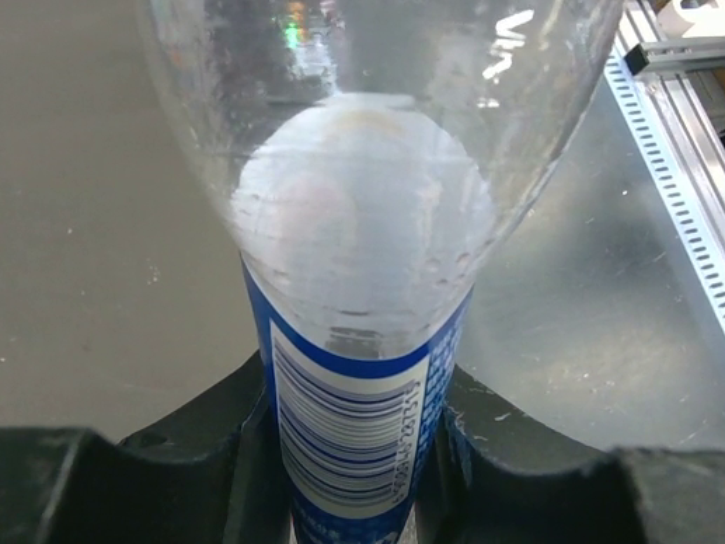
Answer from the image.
Ranking the spot at pixel (513, 418) and the spot at pixel (575, 375) by depth, the farther comes out as the spot at pixel (575, 375).
The z-distance from the camera to the spot at pixel (408, 435) is 8.2 cm.
Of the two, the spot at pixel (347, 241) and the spot at pixel (114, 27), the farther is the spot at pixel (114, 27).
Of the spot at pixel (91, 332) and the spot at pixel (662, 429), the one nearer the lens is the spot at pixel (91, 332).
Taking depth into account, the spot at pixel (347, 241) and the spot at pixel (513, 418) are 4.2 cm apart.
